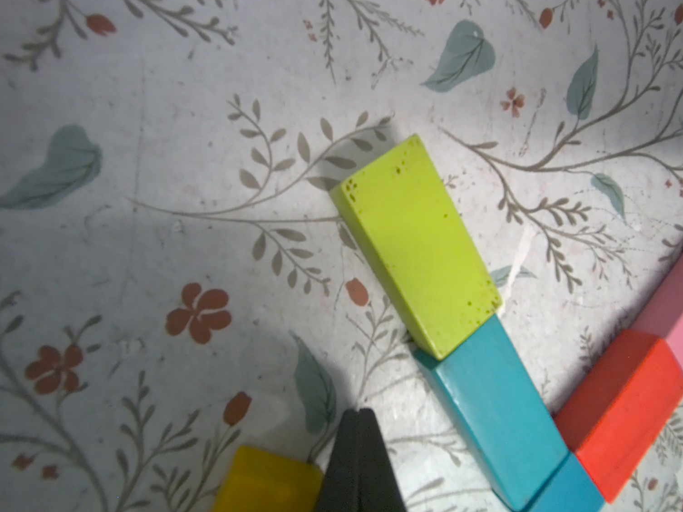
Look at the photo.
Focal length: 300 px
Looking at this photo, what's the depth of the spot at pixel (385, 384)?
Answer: 10.4 centimetres
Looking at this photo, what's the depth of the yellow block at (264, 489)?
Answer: 8.3 centimetres
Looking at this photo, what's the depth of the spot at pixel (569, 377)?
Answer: 12.7 centimetres
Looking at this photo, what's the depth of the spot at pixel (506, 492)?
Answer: 10.2 centimetres
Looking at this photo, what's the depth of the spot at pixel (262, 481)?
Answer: 8.4 centimetres
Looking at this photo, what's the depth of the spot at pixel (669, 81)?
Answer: 13.7 centimetres
